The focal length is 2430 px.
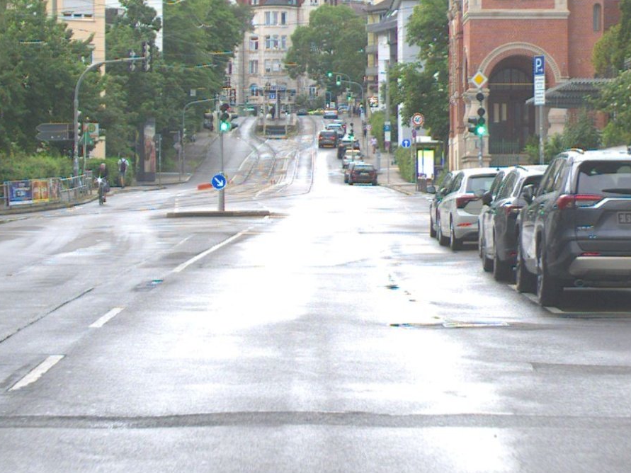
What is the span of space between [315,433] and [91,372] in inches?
152

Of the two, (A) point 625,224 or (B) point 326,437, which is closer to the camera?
(B) point 326,437

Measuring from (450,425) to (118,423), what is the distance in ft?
6.42

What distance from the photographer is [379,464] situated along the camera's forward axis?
40.7 feet

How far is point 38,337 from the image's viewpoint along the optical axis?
20.8 meters

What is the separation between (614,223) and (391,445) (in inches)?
467

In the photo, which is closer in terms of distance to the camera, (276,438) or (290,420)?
(276,438)

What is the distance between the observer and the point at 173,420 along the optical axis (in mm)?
14464

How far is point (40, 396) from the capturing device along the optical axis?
52.4 ft

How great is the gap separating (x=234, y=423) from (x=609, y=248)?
11063mm

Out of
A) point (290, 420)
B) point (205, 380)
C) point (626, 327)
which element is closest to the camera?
point (290, 420)

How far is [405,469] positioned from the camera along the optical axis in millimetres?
12237

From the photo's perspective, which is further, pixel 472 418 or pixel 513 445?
pixel 472 418

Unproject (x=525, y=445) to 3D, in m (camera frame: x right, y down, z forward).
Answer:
(1.14, 1.13, 13.17)

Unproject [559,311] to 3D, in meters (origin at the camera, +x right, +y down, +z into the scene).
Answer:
(2.53, 0.78, 25.13)

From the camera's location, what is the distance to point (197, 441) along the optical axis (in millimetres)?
13484

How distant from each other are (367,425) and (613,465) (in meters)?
2.14

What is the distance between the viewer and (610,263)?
24654 mm

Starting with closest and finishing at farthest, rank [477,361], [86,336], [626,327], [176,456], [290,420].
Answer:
[176,456], [290,420], [477,361], [86,336], [626,327]

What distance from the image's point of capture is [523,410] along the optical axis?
15.0m

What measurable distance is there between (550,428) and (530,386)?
7.69 ft

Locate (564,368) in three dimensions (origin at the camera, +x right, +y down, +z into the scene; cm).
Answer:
(186, 97, 1804)

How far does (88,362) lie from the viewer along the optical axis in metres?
18.4
